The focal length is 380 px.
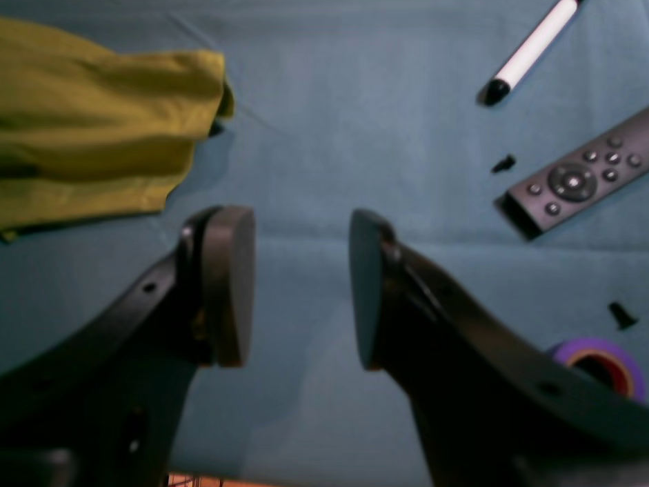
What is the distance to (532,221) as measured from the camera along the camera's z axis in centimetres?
29.3

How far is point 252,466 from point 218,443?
0.028 meters

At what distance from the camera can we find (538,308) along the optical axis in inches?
10.83

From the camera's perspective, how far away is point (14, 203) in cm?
31.2

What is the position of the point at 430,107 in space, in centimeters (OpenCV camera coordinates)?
(8.9, -11.6, 32.9)

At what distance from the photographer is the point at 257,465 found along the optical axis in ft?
0.825

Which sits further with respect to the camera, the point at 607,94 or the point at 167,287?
the point at 607,94

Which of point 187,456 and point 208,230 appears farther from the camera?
point 187,456

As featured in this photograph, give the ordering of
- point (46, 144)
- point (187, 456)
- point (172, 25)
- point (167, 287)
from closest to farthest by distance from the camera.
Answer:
point (167, 287) < point (187, 456) < point (46, 144) < point (172, 25)

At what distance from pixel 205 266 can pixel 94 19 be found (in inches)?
17.28

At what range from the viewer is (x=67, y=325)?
0.284 metres

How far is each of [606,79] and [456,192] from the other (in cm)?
16.3

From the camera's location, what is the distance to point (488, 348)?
64mm

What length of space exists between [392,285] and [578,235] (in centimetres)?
26.7

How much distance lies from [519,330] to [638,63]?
0.828 feet

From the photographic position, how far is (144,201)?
312mm

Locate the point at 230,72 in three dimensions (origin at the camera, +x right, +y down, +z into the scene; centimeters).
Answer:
(-9.0, -16.1, 35.1)

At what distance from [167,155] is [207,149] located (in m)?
0.035

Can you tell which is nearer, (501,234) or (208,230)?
(208,230)

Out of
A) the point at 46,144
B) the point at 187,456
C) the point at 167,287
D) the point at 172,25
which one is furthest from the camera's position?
the point at 172,25

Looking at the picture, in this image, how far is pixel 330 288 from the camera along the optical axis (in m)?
0.286

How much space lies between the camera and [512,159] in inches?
12.02

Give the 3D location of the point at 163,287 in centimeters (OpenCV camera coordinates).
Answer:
(-3.5, 0.9, 7.9)
